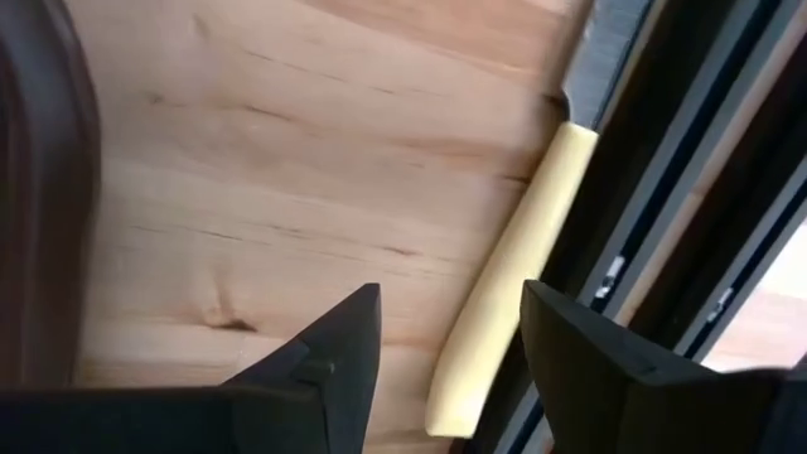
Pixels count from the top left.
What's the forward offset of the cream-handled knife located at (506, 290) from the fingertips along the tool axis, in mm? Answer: About 23 mm.
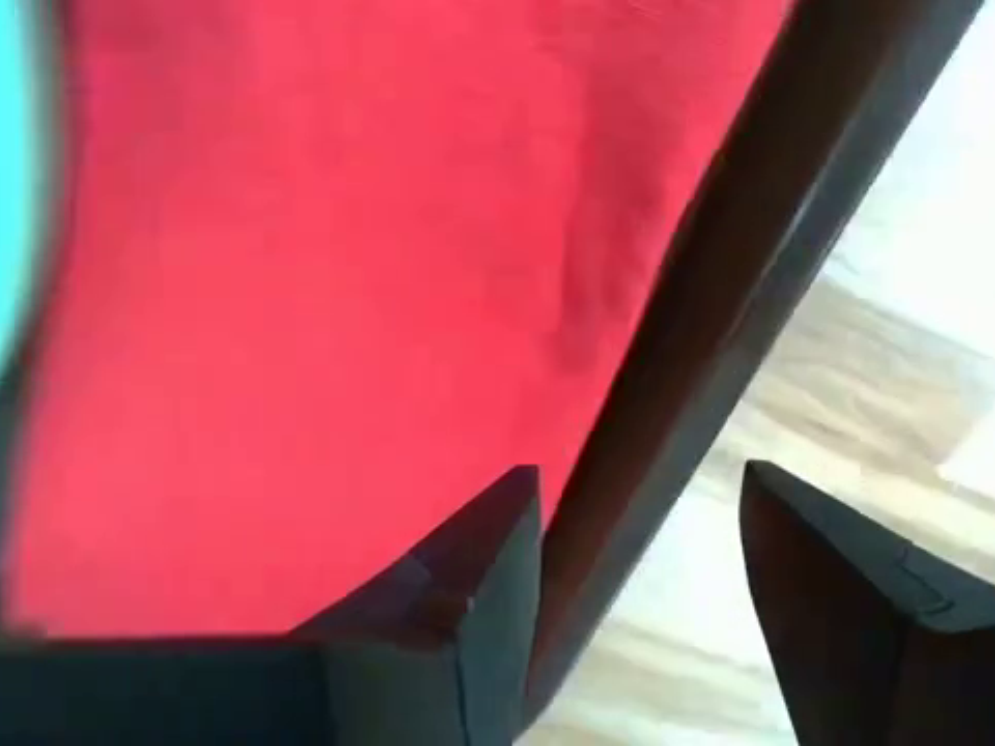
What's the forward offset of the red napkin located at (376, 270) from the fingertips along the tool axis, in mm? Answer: About 46 mm.
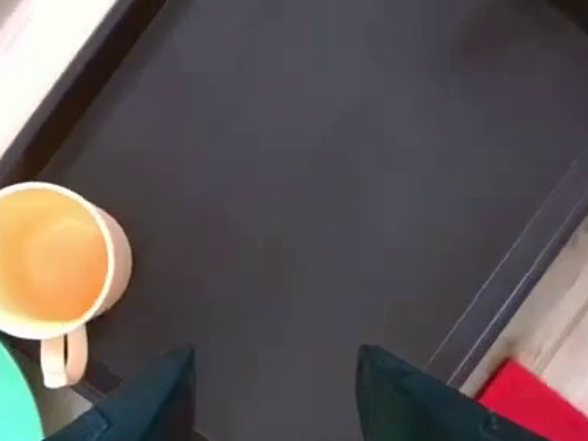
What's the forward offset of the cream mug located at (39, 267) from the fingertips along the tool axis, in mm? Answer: About 241 mm.
